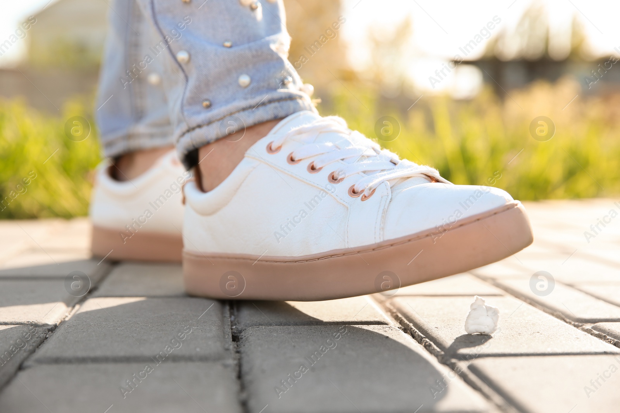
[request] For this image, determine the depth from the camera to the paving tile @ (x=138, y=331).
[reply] About 20.9 inches
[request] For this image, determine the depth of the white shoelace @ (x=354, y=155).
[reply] About 23.0 inches
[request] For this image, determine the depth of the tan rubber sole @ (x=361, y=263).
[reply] About 21.2 inches
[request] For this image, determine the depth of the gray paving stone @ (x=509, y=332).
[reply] About 21.1 inches
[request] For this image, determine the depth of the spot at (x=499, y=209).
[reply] About 20.5 inches
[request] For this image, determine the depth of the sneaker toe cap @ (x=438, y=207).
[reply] About 20.7 inches
